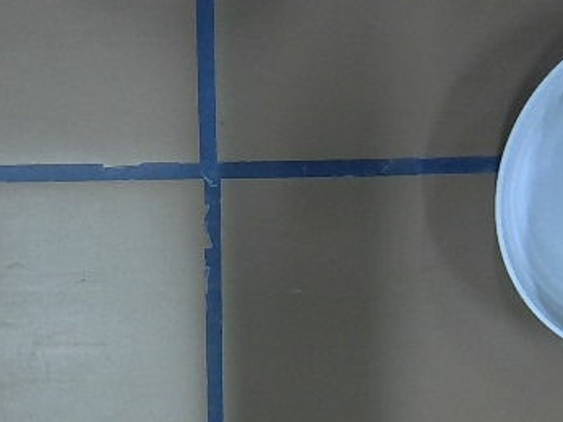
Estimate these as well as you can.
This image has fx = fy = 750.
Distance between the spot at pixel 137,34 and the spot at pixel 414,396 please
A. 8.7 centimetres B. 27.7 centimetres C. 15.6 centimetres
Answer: B. 27.7 centimetres
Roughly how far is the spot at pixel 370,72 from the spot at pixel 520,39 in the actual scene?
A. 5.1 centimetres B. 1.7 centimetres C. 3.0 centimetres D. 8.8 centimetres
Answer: D. 8.8 centimetres
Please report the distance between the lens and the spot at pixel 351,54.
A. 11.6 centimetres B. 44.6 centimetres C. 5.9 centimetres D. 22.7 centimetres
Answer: B. 44.6 centimetres
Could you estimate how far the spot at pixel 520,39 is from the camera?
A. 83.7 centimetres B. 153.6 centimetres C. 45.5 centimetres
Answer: C. 45.5 centimetres
